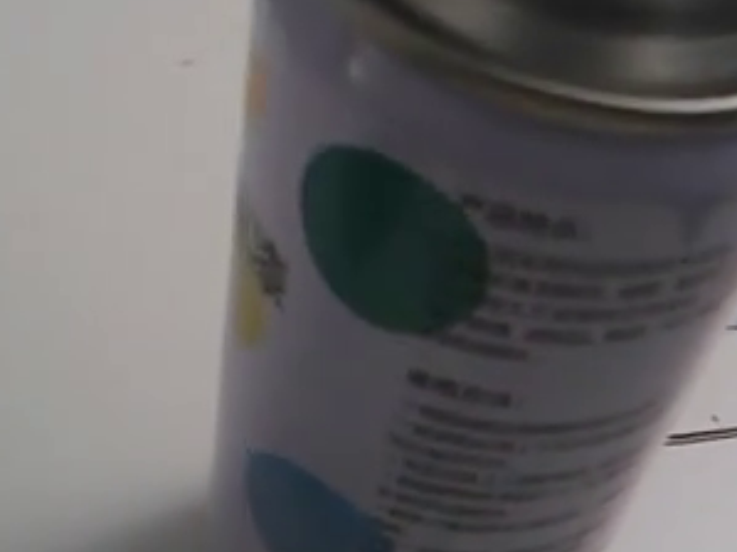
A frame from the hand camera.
The spray can near column 494, row 338 has a depth from the camera of 11.6 cm.
In this image, the depth of the surface at column 77, row 97 is roughly 29.1 cm.
Relative to the camera, the surface at column 40, row 225 sits at a depth of 26.2 cm.
The camera's distance to the surface at column 622, row 57 comes out to 9.9 cm.
Measured from the camera, the closer of the surface at column 97, row 220 and the surface at column 523, row 484 is the surface at column 523, row 484.
Comparing how far the surface at column 669, row 338 and the surface at column 134, row 361 are from the camera, the farther is the surface at column 134, row 361.
